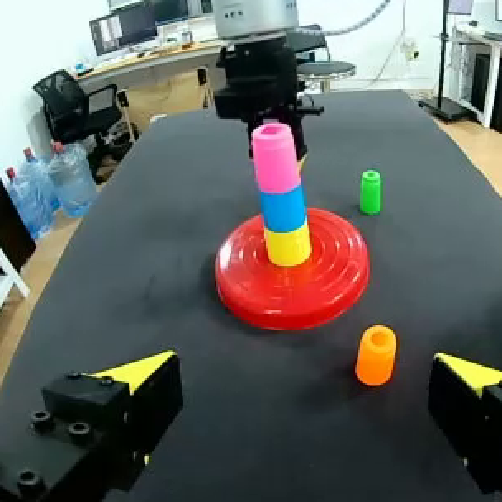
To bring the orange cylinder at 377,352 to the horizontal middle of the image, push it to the left.
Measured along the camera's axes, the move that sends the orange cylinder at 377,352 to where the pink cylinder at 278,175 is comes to 3.1 inches to the left, 5.6 inches up and 2.1 inches forward.
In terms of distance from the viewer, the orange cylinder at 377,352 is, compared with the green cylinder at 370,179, closer.
